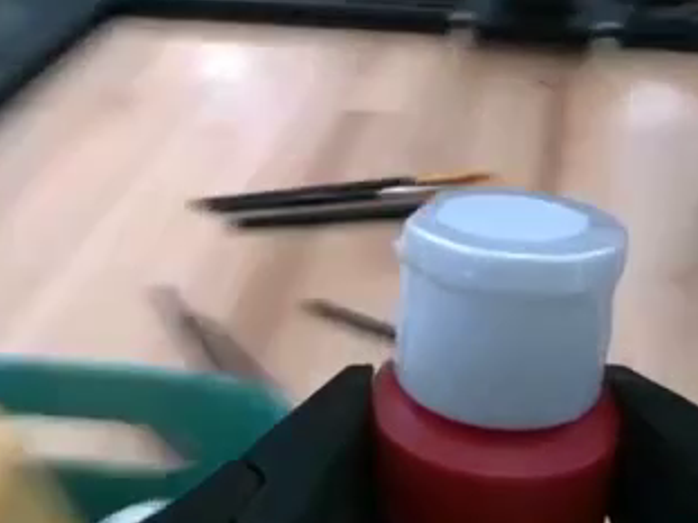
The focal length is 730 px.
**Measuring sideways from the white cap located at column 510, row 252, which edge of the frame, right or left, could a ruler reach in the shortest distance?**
Right

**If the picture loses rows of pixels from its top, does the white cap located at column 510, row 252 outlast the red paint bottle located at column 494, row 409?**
No

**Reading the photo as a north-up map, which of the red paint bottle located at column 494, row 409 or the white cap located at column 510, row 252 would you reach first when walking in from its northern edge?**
The white cap

